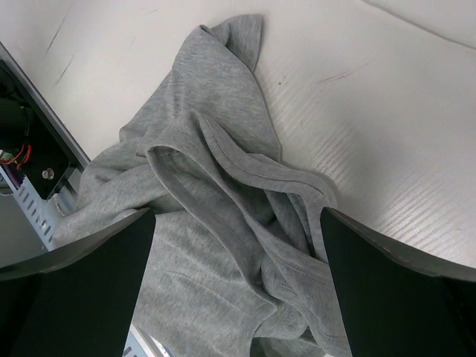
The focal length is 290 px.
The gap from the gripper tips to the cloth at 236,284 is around 12 centimeters.
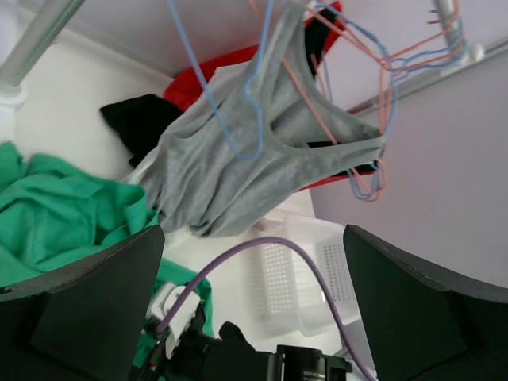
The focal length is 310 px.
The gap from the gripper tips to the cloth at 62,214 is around 35 centimeters.
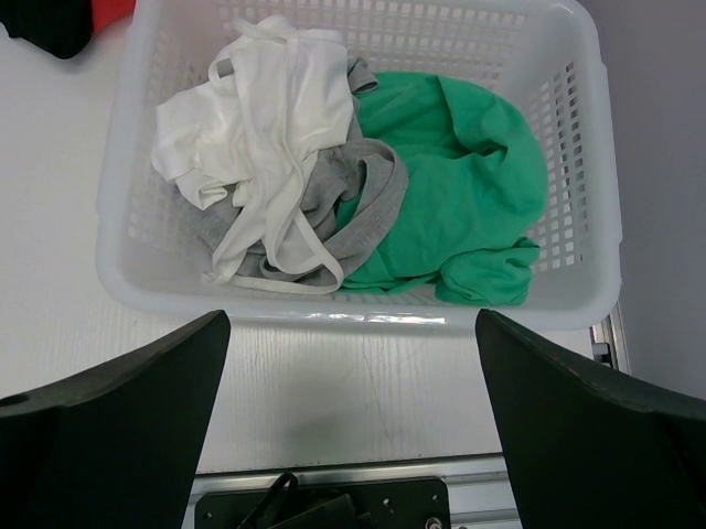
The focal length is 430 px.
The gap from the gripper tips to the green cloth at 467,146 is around 20 centimeters.
